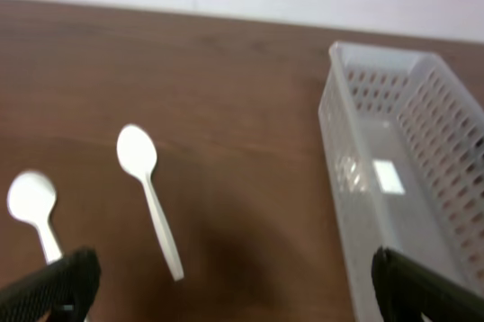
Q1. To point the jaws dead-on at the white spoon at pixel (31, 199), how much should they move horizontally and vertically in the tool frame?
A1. left: 18.4 centimeters; down: 7.7 centimeters

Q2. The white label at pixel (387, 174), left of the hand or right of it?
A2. right

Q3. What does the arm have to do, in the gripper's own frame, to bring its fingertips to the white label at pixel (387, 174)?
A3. right: 17.2 centimeters; down: 8.4 centimeters; forward: 21.3 centimeters

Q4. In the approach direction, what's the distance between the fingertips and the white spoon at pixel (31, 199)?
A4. approx. 15.2 centimeters

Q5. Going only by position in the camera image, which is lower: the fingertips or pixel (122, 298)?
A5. pixel (122, 298)

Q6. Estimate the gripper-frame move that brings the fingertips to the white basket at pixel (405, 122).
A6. right: 21.0 centimeters; down: 4.2 centimeters; forward: 26.6 centimeters

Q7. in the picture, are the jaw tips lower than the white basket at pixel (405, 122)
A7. yes

